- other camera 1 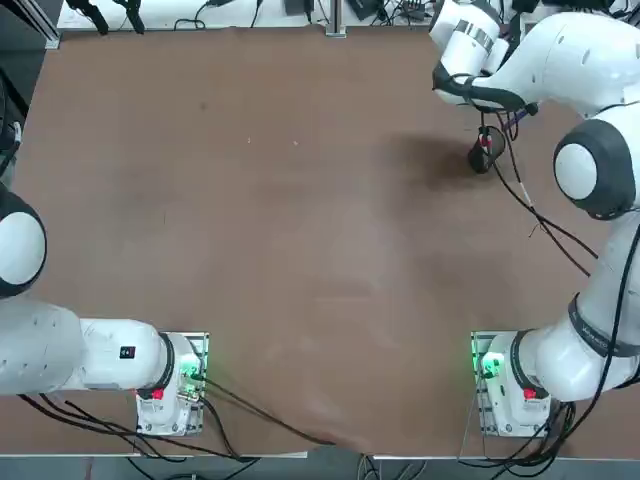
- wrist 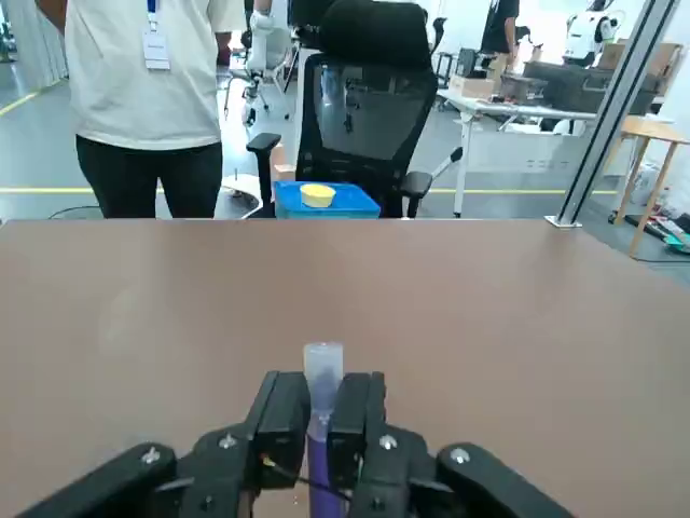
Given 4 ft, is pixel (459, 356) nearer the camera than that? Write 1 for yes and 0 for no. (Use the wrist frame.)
1
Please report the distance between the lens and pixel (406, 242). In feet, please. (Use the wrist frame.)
2.6
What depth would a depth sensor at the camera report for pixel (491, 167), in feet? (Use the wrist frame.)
8.7
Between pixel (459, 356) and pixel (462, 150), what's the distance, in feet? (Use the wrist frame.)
7.2
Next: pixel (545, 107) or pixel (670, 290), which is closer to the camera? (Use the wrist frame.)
pixel (670, 290)
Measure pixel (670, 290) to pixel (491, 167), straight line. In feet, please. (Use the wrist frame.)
6.7
